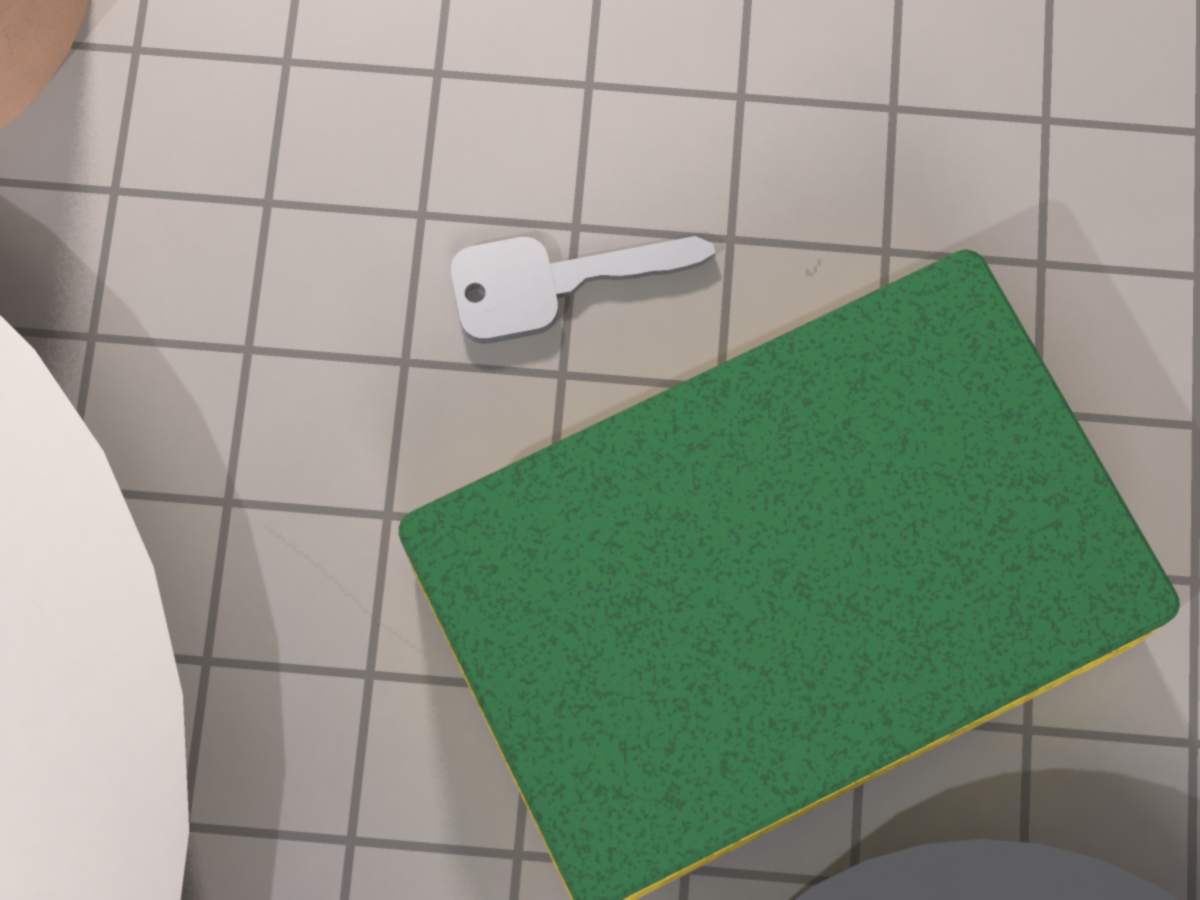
Between the key near [540, 283] and the sponge near [783, 578], how far is it?
~7.9 cm
Would you say the key near [540, 283] sits under 20 cm away from the camera? Write 1 for yes and 0 for no.
0
Checking: how far is the sponge near [783, 578] from my camera right now?
~35.5 cm
Camera-to-pixel [62, 780] range?
~36.0 cm
Please estimate how far pixel [422, 221] lies from pixel [62, 780].
~12.3 cm
Need depth of pixel [689, 439] from the camera.
~36.1 cm
What's the range from the camera to pixel [132, 601]?
~36.3 cm
delta depth pixel [894, 167] vs pixel [178, 896]?
~5.7 cm
